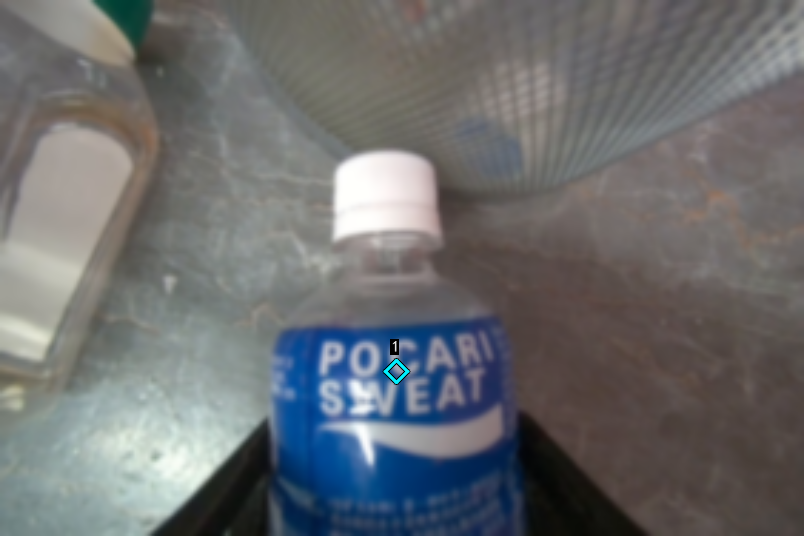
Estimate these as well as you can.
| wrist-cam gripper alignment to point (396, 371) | right: 2 millimeters, then up: 41 millimeters |
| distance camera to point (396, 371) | 61 millimeters |
